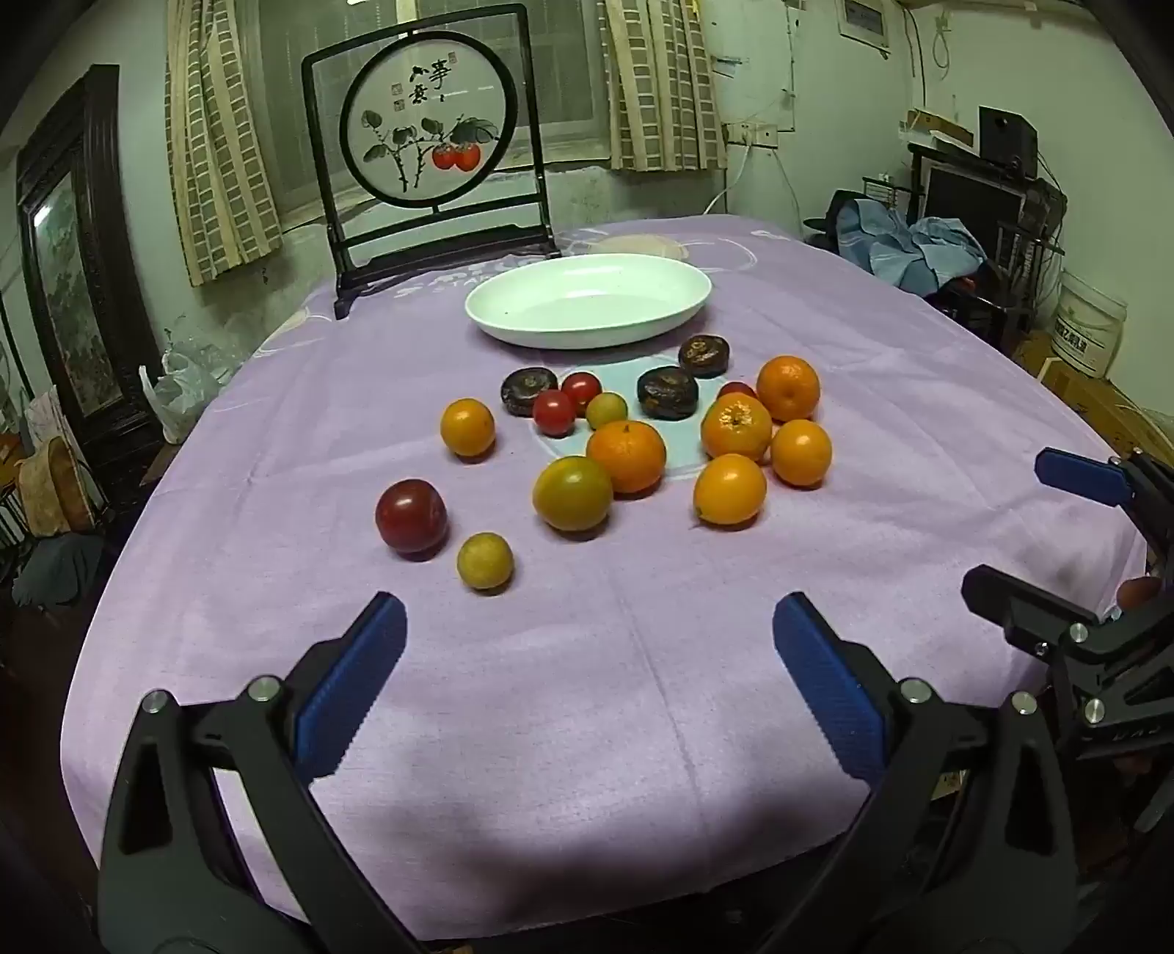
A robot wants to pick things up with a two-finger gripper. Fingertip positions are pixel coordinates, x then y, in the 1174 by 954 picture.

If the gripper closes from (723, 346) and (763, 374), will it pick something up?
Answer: No

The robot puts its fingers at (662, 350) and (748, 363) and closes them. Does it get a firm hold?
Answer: Yes

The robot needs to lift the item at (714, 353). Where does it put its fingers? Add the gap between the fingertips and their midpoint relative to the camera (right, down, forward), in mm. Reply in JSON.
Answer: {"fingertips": [[666, 354], [741, 360]], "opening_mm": 60, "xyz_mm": [94, -87, 345]}

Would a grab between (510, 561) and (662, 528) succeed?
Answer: No

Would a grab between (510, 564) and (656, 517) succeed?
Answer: No

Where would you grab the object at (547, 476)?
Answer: [[540, 563], [614, 473]]

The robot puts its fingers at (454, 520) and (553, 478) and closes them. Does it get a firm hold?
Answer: No

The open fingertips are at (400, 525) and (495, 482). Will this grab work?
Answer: No

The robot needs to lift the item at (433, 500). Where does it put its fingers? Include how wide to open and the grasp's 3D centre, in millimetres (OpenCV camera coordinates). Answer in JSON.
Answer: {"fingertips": [[370, 555], [467, 509]], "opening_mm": 60, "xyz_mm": [-89, 35, 227]}

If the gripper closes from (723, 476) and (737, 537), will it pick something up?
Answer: Yes

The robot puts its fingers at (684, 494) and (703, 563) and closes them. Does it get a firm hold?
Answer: No

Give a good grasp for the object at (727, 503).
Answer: [[668, 509], [786, 495]]

